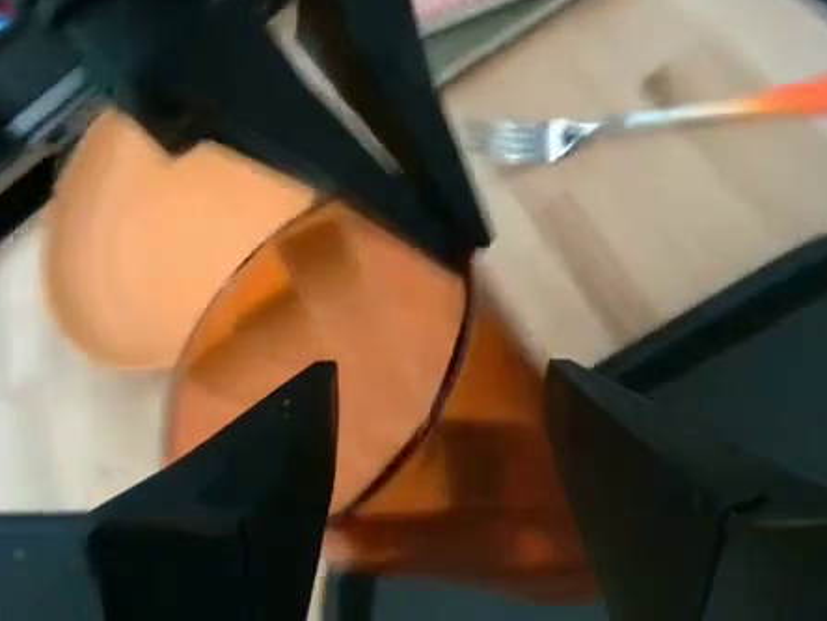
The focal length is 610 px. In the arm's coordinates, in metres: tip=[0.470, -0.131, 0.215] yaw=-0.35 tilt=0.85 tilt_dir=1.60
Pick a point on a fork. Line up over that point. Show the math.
Fork: at (520, 144)
Where the gripper would land: (458, 405)
Offset right in the picture: about -0.010 m (measured in the arm's xy plane; from this camera angle, the point appears right of the landing spot)
Offset up in the picture: about 0.200 m
Picture right, in the arm's axes = (cos(yaw), sin(yaw)) = (cos(-0.35), sin(-0.35)) = (0.939, -0.343)
Picture up, in the arm's axes = (-sin(yaw), cos(yaw)) = (0.343, 0.939)
Move = offset right * picture right + offset up * picture up = -0.010 * (0.939, -0.343) + 0.200 * (0.343, 0.939) = (0.059, 0.191) m
New position = tip + move = (0.470, -0.131) + (0.059, 0.191) = (0.529, 0.060) m
Distance to move = sqrt(0.059^2 + 0.191^2) = 0.200 m
Lined up already (within 0.02 m)? 0.200 >= 0.02, so no
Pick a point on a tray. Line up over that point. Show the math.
Tray: at (818, 366)
Where the gripper would land: (458, 405)
Offset right in the picture: about 0.107 m
Offset up in the picture: about 0.049 m
Picture right, in the arm's axes = (cos(yaw), sin(yaw)) = (cos(-0.35), sin(-0.35)) = (0.939, -0.343)
Picture up, in the arm's axes = (-sin(yaw), cos(yaw)) = (0.343, 0.939)
Move = offset right * picture right + offset up * picture up = 0.107 * (0.939, -0.343) + 0.049 * (0.343, 0.939) = (0.117, 0.009) m
New position = tip + move = (0.470, -0.131) + (0.117, 0.009) = (0.587, -0.122) m
Distance to move = sqrt(0.117^2 + 0.009^2) = 0.117 m
Lined up already (within 0.02 m)? 0.117 >= 0.02, so no
